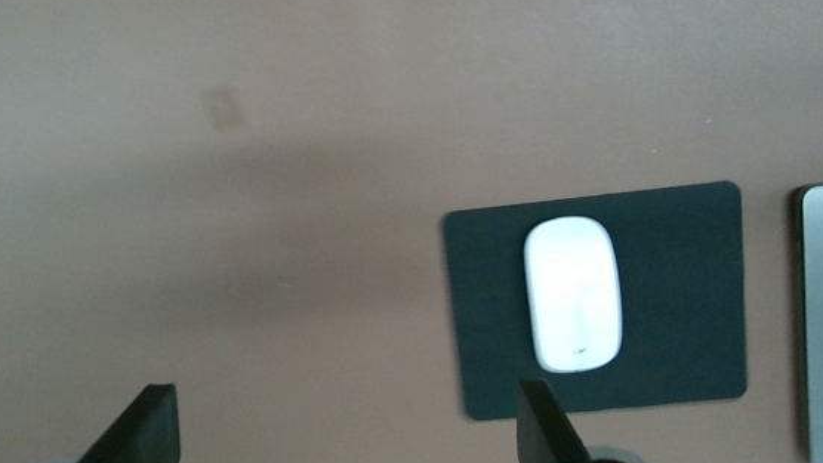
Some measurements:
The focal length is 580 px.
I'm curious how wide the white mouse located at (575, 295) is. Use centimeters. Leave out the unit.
6.4
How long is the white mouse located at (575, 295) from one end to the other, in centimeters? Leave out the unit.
11.5
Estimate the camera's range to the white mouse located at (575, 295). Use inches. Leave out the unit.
16.0
